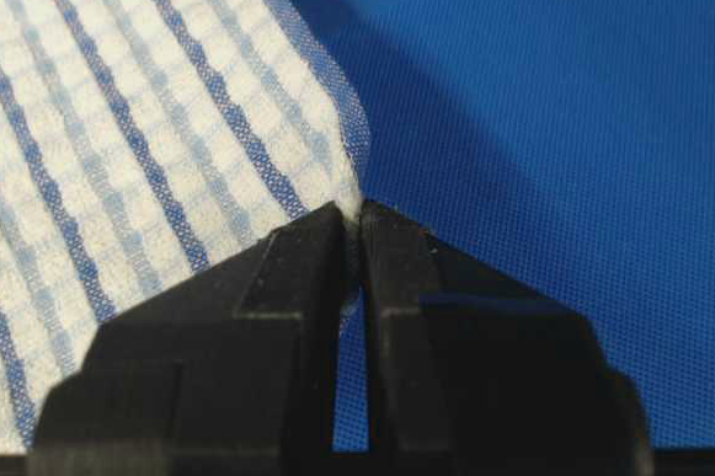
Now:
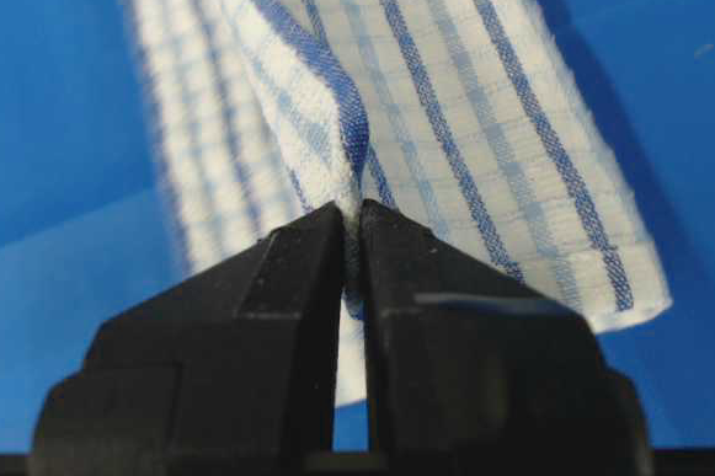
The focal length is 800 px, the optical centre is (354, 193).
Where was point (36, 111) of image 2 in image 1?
out of view
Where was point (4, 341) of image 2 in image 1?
out of view
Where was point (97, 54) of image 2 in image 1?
out of view
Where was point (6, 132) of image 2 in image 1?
out of view
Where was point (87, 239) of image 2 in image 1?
out of view
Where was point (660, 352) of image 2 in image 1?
out of view
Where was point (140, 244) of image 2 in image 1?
out of view
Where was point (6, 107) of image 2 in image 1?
out of view
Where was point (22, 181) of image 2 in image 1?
out of view
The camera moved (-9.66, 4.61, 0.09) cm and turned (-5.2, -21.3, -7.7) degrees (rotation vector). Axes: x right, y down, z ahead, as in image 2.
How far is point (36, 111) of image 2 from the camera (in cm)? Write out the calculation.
In image 1: out of view, so can't triangulate
Depth by eye ~ 30.8 cm
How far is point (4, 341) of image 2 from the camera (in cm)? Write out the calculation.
In image 1: out of view, so can't triangulate
Depth by eye ~ 28.2 cm
